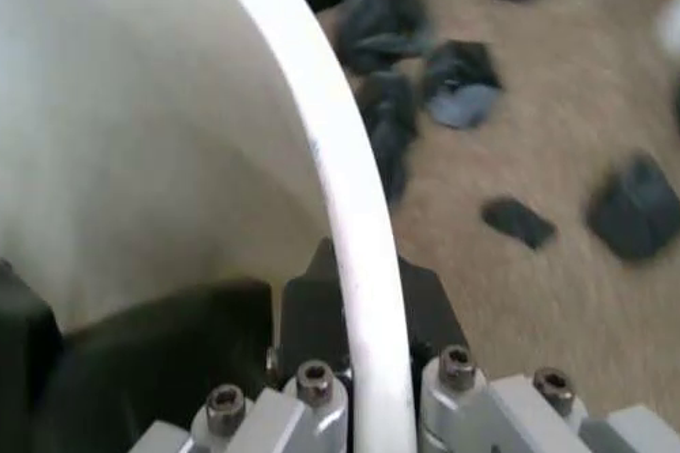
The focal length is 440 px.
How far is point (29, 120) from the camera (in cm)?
19.1
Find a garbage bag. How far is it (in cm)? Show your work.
Location: (382, 26)
Endpoints: (336, 36), (426, 15)
Apparent size = √((426 − 336)² + (36 − 15)²) = 92 px
Physical size ≈ 8.2 cm
Distance from the camera = focal length × physical size ÷ apparent size = 440 × 8.2 ÷ 92 = 39.2 cm
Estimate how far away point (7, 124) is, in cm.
18.9
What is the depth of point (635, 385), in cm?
28.3
